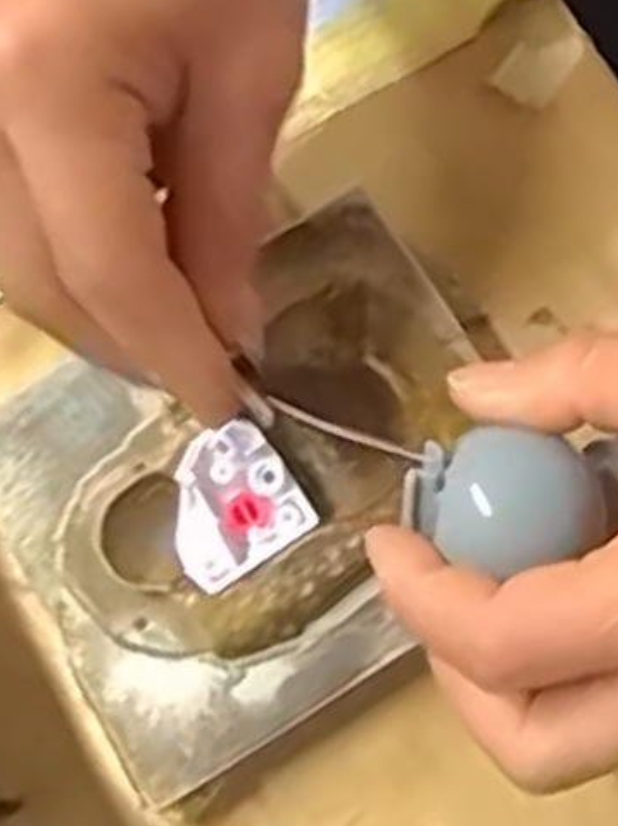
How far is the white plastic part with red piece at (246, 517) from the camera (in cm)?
27.6
